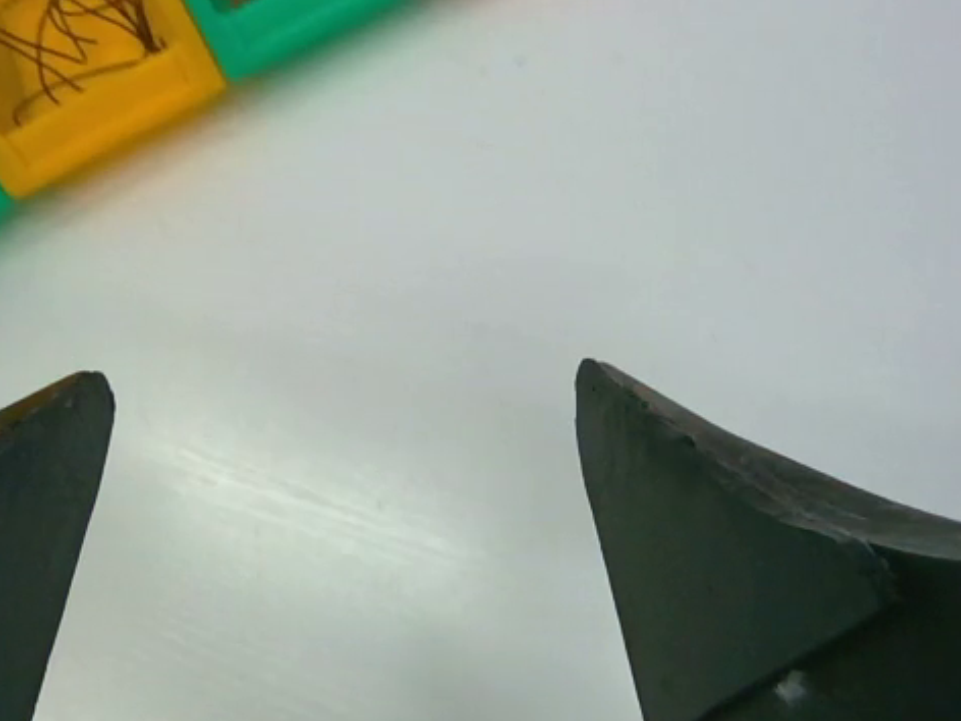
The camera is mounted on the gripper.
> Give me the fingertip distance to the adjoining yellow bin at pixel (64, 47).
15.2 inches
